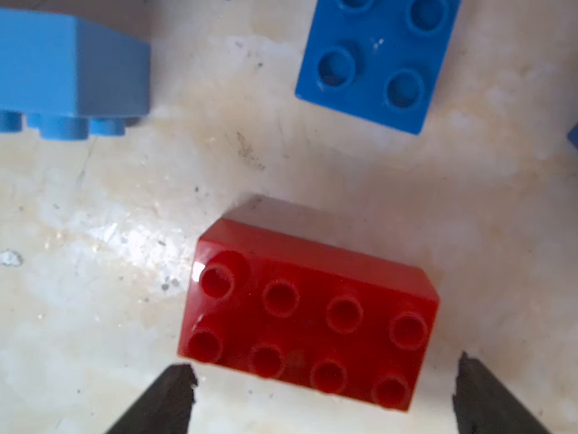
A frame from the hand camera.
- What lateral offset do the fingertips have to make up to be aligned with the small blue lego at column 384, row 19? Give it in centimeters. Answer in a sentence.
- Taken left-right from the claw, the small blue lego at column 384, row 19 is located 1.4 cm right.
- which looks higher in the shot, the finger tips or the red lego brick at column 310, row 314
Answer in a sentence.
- In the shot, the red lego brick at column 310, row 314 appears higher than the finger tips.
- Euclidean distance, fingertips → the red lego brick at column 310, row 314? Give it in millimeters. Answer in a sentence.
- From the end effector fingertips to the red lego brick at column 310, row 314 it is 20 mm.
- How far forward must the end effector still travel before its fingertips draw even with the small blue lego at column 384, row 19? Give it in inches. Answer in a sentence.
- In the gripper's forward direction, the gap from the tips to the small blue lego at column 384, row 19 measures 1.2 in.
